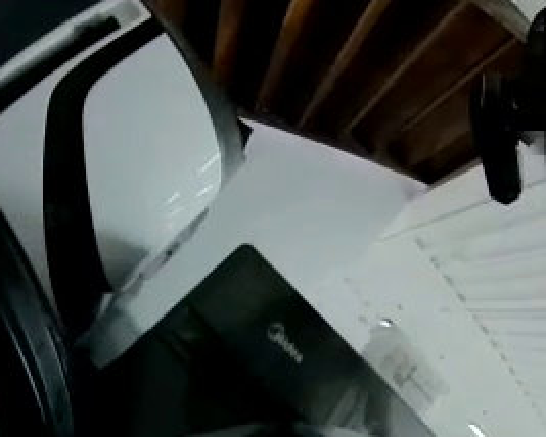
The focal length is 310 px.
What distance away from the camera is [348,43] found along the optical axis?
4.359ft

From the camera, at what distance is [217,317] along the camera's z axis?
0.943ft

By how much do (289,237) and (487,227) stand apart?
157.1 centimetres

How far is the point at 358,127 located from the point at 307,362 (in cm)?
202.8

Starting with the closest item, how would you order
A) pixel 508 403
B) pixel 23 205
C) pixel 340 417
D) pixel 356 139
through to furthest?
pixel 340 417, pixel 23 205, pixel 356 139, pixel 508 403

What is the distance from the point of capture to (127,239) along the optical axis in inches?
19.15

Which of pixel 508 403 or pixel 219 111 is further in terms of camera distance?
pixel 508 403

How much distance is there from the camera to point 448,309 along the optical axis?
2970 millimetres

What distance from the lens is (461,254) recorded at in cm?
250.3

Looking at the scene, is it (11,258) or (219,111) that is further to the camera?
(219,111)

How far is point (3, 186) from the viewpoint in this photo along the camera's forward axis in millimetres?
362

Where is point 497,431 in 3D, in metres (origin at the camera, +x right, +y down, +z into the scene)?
(3.513, 3.144, 3.392)

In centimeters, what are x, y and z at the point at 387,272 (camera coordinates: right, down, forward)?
(136.7, 62.1, 350.7)

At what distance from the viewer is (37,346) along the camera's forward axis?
168 mm

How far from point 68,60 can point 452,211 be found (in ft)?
7.355

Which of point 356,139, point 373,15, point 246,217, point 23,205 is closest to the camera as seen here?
point 23,205

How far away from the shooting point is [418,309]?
3439 mm

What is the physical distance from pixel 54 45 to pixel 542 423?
16.941 feet

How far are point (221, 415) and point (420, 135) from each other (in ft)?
6.754

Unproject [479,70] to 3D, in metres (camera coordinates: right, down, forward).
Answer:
(0.933, -0.713, 1.238)

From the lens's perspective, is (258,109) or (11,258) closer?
(11,258)

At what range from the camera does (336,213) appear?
2.021 meters

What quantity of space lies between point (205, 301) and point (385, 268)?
349.6 centimetres
